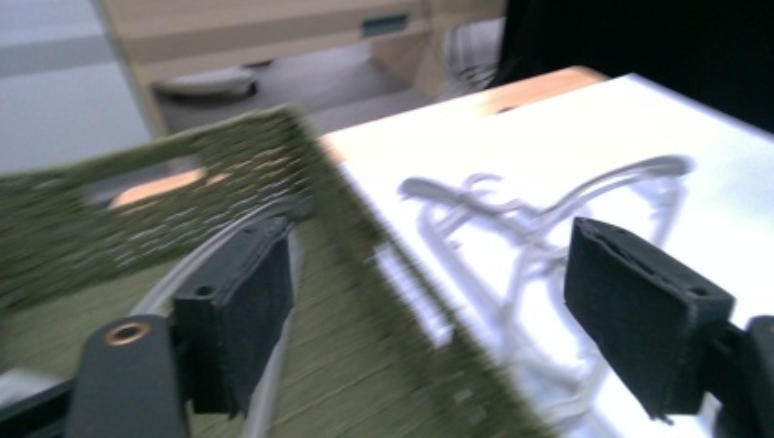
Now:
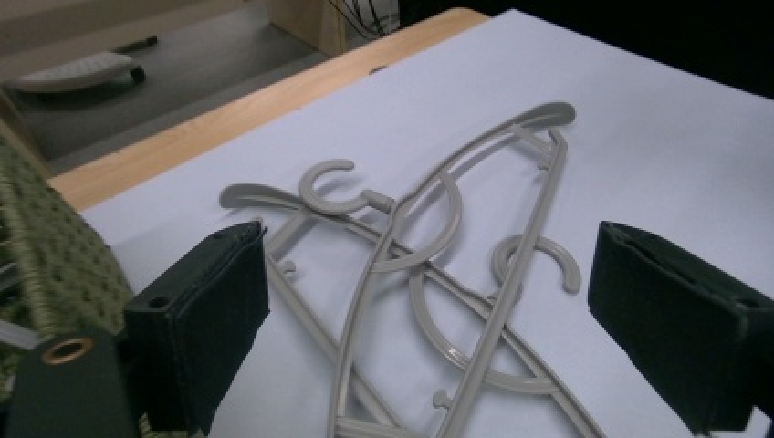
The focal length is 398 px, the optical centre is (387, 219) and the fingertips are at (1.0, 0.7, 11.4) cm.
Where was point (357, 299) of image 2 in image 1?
[516, 276]
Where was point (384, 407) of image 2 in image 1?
[539, 355]
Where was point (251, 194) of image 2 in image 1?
[421, 187]
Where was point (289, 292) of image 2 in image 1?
[457, 264]
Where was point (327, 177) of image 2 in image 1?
[481, 185]
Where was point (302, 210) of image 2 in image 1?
[463, 205]
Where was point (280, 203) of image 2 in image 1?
[443, 197]
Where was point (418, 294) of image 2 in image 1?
[559, 281]
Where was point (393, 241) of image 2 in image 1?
[538, 239]
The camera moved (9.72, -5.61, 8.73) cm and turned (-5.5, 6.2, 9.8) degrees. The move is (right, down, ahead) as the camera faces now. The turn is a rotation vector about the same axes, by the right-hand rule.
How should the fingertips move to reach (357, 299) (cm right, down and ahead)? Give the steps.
Same point in image 1: (516, 276)
Lens distortion: small
Corrected for the turn = (516, 276) rotated by (5.5, -6.2, -9.8) degrees = (474, 218)
Parallax in x = 474 - 357 = 117 px
Pixels from centre = 474 - 387 = 87 px
Depth = (focal length · move right - pixels from centre · move ahead) / parallax = (398 · 9.72 - 87 · 8.73) / 117 = (3868.56 - 759.51) / 117 = 3109.05 / 117 = 26.6 cm
Right of the camera = (x - centre x) · depth / focal length = (357 - 387) · 26.6 / 398 = -2.0 cm
Down from the camera = (y - centre y) · depth / focal length = (299 - 219) · 26.6 / 398 = 5.3 cm
Offset = (right, down, depth) - fingertips = (-2.0, 5.3, 26.6) - (1.0, 0.7, 11.4) = (-3.0, 4.6, 15.2) cm
Between the fingers? no
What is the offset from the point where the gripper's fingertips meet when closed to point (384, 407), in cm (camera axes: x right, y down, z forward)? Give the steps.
Same point in image 1: (539, 355)
Lens distortion: small
Corrected for the turn = (539, 355) rotated by (5.5, -6.2, -9.8) degrees = (505, 287)
Parallax in x = 505 - 384 = 121 px
Pixels from centre = 505 - 387 = 118 px
Depth = (focal length · move right - pixels from centre · move ahead) / parallax = (398 · 9.72 - 118 · 8.73) / 121 = (3868.56 - 1030.14) / 121 = 2838.42 / 121 = 23.5 cm
Right of the camera = (x - centre x) · depth / focal length = (384 - 387) · 23.5 / 398 = -0.2 cm
Down from the camera = (y - centre y) · depth / focal length = (407 - 219) · 23.5 / 398 = 11.1 cm
Offset = (right, down, depth) - fingertips = (-0.2, 11.1, 23.5) - (1.0, 0.7, 11.4) = (-1.2, 10.4, 12.1) cm
Between the fingers? no
